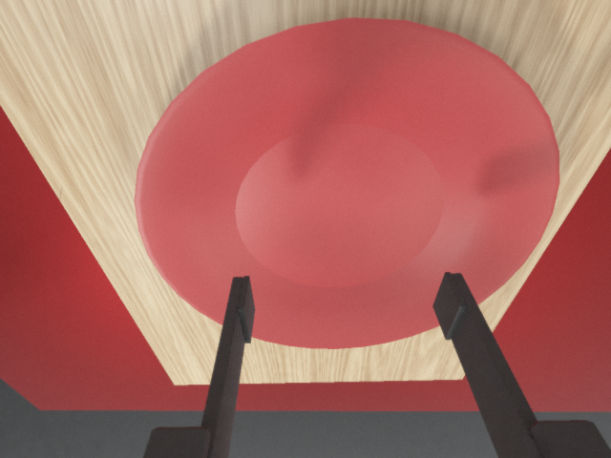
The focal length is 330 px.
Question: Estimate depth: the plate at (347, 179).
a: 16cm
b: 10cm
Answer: a

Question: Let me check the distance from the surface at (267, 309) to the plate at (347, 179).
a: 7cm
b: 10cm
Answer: b

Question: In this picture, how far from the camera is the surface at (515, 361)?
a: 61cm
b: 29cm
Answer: b

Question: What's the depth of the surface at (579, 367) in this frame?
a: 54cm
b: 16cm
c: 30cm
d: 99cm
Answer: c

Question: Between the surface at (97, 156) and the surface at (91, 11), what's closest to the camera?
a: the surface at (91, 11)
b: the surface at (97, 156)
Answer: a

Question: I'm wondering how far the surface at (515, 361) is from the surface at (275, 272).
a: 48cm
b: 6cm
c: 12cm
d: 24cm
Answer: d

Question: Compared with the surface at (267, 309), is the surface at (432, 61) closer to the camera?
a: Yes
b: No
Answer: a

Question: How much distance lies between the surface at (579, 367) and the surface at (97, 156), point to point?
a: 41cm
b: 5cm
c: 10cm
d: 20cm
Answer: a

